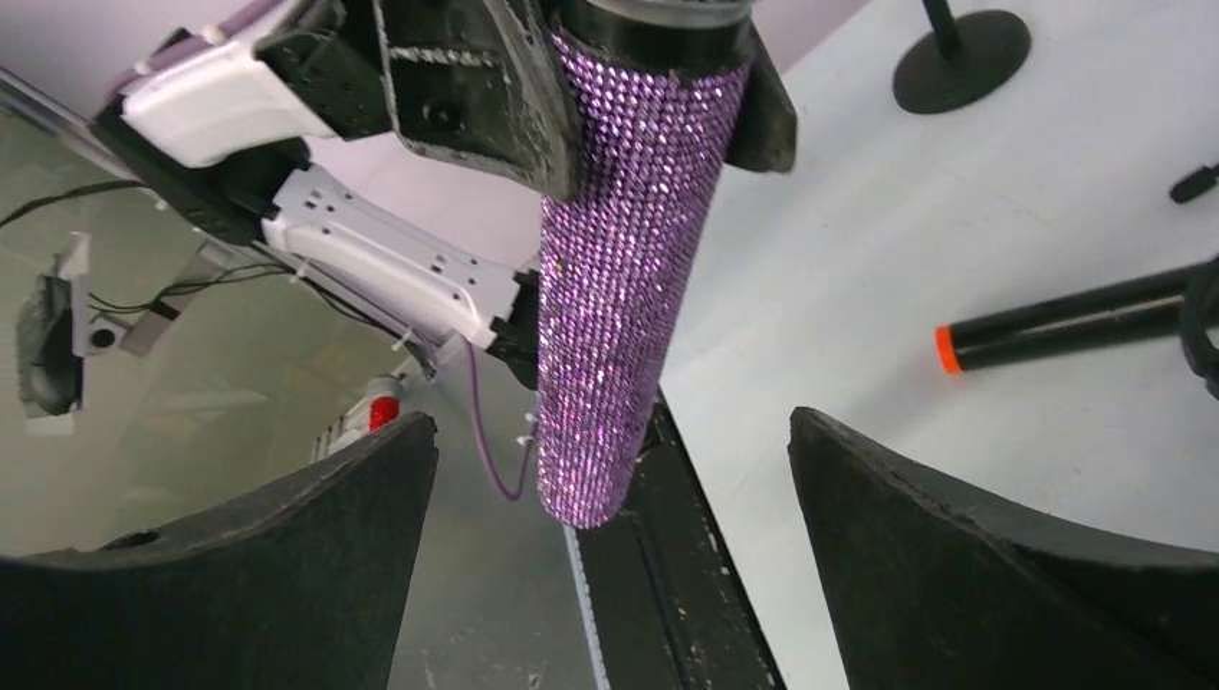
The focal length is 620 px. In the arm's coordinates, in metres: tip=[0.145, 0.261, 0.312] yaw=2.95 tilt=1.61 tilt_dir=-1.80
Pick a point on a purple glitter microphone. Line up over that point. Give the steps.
Purple glitter microphone: at (653, 53)
Spot straight below the gripper: (954, 682)
Offset right in the picture ≈ 0.053 m (as if seen from straight overhead; perspective puts the point's pixel left of the landing spot)
Offset up in the picture ≈ 0.020 m
Picture right, in the arm's axes = (cos(yaw), sin(yaw)) = (cos(2.95), sin(2.95)) = (-0.982, 0.190)
Picture up, in the arm's axes = (-sin(yaw), cos(yaw)) = (-0.190, -0.982)
Move = offset right × picture right + offset up × picture up = 0.053 × (-0.982, 0.190) + 0.020 × (-0.190, -0.982) = (-0.056, -0.010) m
Goal = tip + move = (0.145, 0.261) + (-0.056, -0.010) = (0.089, 0.251) m
Length of the move = √((-0.056)² + (-0.010)²) = 0.057 m
Lined up before moving (within 0.02 m)? 0.057 ≥ 0.02, so no
